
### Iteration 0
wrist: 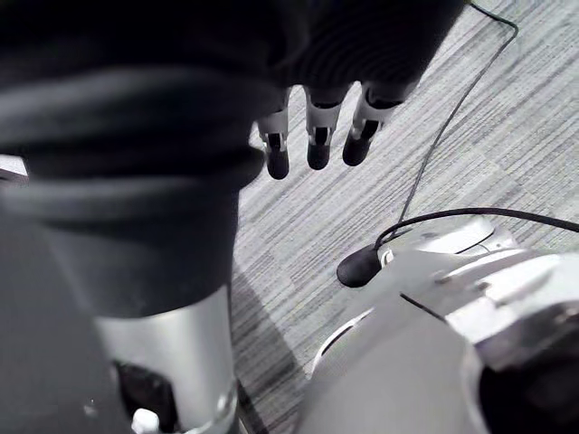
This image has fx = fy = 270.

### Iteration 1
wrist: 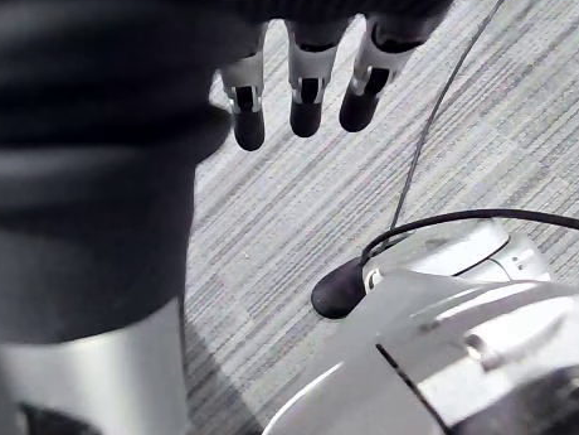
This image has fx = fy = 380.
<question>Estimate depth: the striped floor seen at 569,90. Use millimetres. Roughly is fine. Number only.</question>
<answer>592</answer>
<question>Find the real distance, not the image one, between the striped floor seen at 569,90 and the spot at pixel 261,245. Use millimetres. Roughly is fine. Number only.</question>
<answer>521</answer>
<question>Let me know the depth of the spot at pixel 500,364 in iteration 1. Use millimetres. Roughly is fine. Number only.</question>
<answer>118</answer>
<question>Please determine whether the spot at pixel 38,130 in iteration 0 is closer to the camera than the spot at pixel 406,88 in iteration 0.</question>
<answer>Yes.</answer>
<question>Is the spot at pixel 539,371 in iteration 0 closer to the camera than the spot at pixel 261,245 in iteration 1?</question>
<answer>Yes.</answer>
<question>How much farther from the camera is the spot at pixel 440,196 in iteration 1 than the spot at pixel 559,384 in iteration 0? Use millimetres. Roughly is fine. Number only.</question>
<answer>531</answer>
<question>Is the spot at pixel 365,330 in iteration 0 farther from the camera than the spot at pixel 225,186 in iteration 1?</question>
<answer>No.</answer>
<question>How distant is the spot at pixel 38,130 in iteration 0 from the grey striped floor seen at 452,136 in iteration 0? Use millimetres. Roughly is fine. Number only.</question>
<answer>695</answer>
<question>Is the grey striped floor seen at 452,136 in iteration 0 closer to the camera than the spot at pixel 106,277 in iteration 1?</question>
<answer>No.</answer>
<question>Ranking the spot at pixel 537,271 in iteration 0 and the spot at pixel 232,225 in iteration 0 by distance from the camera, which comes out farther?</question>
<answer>spot at pixel 537,271 in iteration 0</answer>
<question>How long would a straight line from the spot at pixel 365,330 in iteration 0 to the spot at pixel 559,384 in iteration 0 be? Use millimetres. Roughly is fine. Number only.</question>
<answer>96</answer>
